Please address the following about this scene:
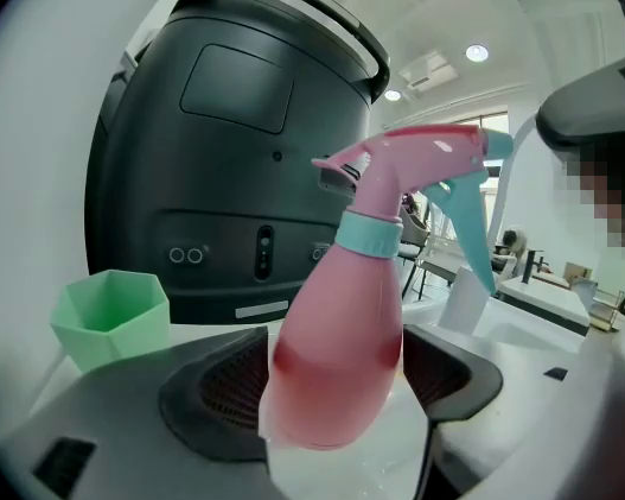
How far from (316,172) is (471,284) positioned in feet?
1.01

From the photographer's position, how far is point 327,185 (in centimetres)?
33.5

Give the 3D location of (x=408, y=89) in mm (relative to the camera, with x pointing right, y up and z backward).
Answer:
(2728, 4870, -3777)

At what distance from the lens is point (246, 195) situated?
0.848 ft

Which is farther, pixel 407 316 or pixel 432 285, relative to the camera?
pixel 432 285

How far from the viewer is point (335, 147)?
1.053 ft

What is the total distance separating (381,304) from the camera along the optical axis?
64mm

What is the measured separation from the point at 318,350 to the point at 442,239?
1281 mm

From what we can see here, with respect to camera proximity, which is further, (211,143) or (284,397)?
(211,143)

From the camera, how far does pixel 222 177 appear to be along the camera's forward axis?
0.769 feet

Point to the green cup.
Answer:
(109,317)

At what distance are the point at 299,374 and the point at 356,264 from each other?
52mm

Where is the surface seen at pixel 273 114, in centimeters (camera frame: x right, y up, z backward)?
(-6.7, 21.0, -24.1)

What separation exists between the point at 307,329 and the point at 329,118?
36.6cm

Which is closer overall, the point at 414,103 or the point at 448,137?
the point at 448,137

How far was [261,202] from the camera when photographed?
0.896ft

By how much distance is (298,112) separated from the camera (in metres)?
0.26

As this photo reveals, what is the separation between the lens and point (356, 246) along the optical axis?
66mm
